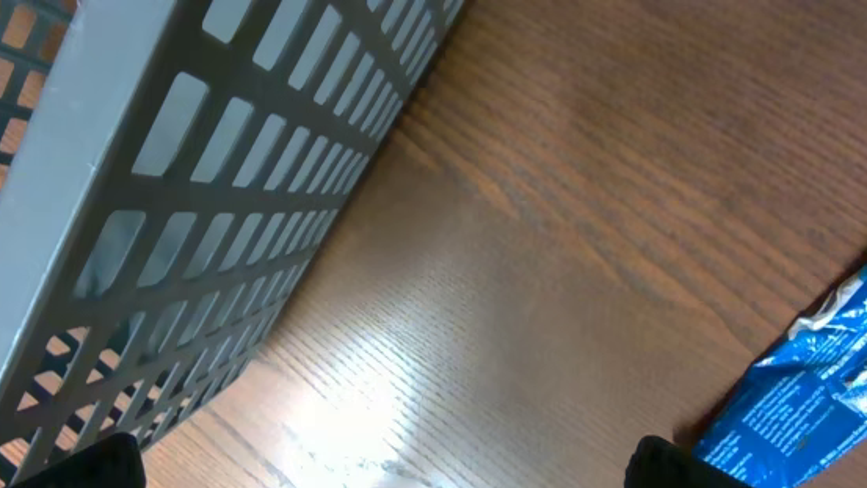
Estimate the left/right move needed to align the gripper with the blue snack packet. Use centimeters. 22.9 centimetres to the right
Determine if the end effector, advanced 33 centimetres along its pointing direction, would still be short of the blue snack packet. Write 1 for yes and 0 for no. 0
